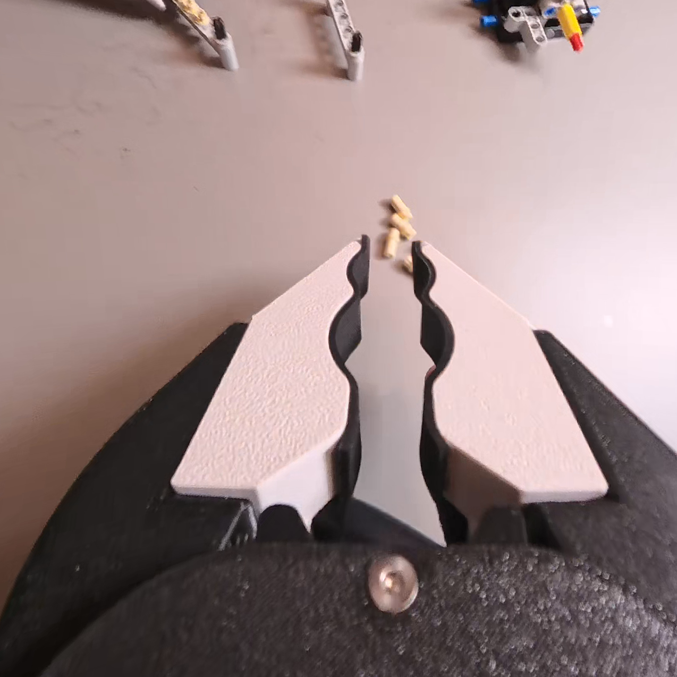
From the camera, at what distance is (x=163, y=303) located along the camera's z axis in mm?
180

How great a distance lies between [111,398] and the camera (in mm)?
174

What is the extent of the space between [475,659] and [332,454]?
0.108ft

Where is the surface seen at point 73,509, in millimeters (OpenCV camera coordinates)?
(-36, 23, 70)

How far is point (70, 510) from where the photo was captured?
2.75 inches

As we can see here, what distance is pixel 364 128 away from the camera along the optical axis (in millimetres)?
194

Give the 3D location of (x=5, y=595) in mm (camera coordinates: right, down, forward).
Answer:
(-103, 79, 165)

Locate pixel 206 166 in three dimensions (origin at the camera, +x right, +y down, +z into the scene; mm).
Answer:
(-57, -77, 189)

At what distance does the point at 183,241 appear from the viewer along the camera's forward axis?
0.603ft

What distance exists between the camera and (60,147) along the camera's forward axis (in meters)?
0.189

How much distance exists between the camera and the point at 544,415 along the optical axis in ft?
0.239

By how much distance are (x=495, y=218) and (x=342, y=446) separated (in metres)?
0.155

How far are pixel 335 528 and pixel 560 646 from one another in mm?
121

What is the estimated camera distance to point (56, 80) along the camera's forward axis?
194mm

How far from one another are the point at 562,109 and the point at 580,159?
0.099ft

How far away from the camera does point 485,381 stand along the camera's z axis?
0.080m

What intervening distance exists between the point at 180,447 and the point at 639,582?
0.221ft
